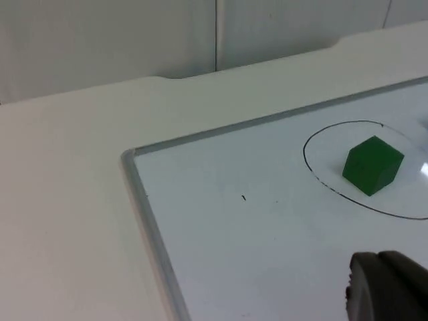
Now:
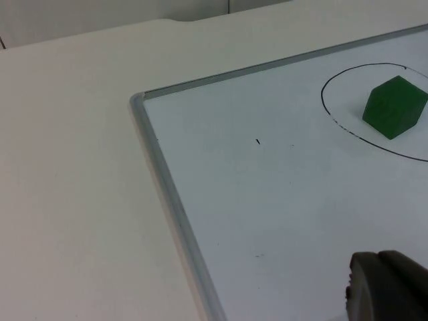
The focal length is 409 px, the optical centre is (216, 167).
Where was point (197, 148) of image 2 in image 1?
[185, 205]
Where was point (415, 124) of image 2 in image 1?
[392, 181]
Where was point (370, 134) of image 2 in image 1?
[349, 191]
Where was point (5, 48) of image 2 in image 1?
[1, 104]
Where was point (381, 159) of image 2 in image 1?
[361, 215]
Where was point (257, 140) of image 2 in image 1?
[243, 196]
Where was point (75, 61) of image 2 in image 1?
[68, 117]
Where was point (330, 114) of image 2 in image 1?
[312, 171]
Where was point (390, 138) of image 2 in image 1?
[369, 195]
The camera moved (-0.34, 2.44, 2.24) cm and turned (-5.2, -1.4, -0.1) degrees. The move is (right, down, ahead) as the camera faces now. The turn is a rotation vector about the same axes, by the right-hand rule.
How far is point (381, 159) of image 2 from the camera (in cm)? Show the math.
Same point in image 1: (361, 215)
Lens distortion: small
Without the rotation = (361, 215) rotated by (5.2, 1.4, 0.1) degrees = (371, 178)
Shift in y = 178 - 159 = 19 px
Pixels from centre = 178 - 167 = 11 px
Depth = (focal length * move down - pixels from centre * move ahead) / shift = (409 * 2.44 - 11 * 2.24) / 19 = (997.96 - 24.64) / 19 = 973.32 / 19 = 51.2 cm
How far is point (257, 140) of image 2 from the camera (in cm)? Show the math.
Same point in image 1: (243, 196)
Lens distortion: small
Without the rotation = (243, 196) rotated by (5.2, 1.4, 0.1) degrees = (253, 159)
Shift in y = 159 - 140 = 19 px
Pixels from centre = 159 - 167 = -8 px
Depth = (focal length * move down - pixels from centre * move ahead) / shift = (409 * 2.44 - (-8) * 2.24) / 19 = (997.96 - (-17.92)) / 19 = 1015.88 / 19 = 53.5 cm
